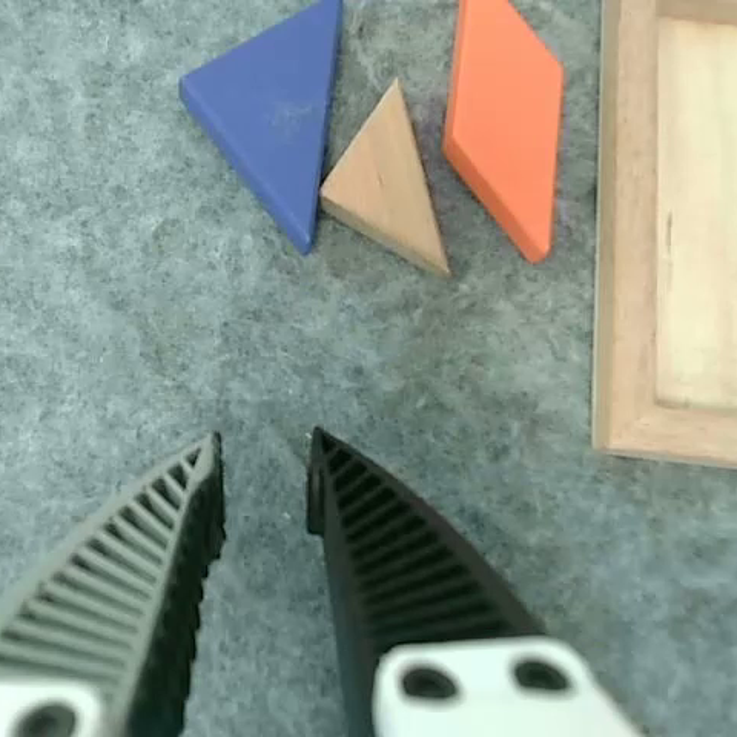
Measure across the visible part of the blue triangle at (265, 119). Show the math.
Physical span ≈ 3.2 cm
Endpoints: (187, 110), (326, 127)
Span in pixels = √((326 - 187)² + (127 - 110)²) = 140 px
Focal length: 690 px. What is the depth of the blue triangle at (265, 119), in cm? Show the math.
Depth = focal length × physical span / span in pixels = 690 × 3.2 / 140 = 15.8 cm
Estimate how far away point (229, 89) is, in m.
0.157
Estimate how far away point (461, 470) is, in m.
0.150
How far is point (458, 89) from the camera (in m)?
0.154
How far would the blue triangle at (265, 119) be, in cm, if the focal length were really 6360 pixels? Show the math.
Depth = focal length × physical span / span in pixels = 6360 × 3.2 / 140 = 145.4 cm
